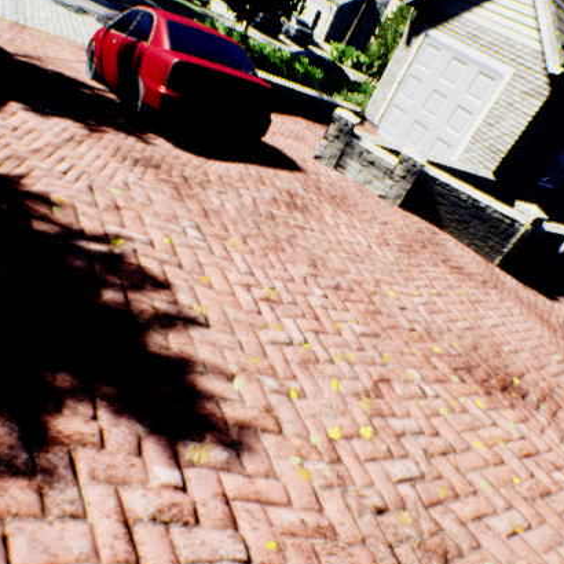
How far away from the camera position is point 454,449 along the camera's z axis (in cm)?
357

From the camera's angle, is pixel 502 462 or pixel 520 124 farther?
pixel 520 124

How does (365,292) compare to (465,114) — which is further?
(465,114)

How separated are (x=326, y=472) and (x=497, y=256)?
20.2 ft

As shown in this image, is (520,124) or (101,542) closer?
(101,542)

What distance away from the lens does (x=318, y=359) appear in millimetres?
3751

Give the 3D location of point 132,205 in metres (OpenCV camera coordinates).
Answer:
(-1.47, -0.77, 4.44)

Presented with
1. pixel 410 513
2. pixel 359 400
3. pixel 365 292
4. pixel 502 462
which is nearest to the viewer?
pixel 410 513

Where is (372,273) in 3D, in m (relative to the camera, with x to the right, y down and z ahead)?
(1.12, -0.12, 5.34)

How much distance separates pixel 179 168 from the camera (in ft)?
18.1

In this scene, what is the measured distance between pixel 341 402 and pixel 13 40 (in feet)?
35.4

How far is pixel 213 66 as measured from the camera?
6.07 metres

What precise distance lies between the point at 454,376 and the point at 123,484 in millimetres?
3193

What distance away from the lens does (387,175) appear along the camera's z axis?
747 centimetres

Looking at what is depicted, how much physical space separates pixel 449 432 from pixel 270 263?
2.31 m

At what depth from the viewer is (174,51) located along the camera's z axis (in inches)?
237

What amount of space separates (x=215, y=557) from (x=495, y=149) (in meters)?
10.7

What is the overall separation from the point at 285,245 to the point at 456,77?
30.2 feet

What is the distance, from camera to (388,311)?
479cm

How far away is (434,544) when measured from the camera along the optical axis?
2832 mm

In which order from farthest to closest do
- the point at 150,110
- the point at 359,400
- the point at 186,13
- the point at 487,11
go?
1. the point at 186,13
2. the point at 487,11
3. the point at 150,110
4. the point at 359,400

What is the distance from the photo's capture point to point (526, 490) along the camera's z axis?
141 inches

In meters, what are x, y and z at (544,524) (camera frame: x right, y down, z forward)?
(2.04, 1.88, 3.39)
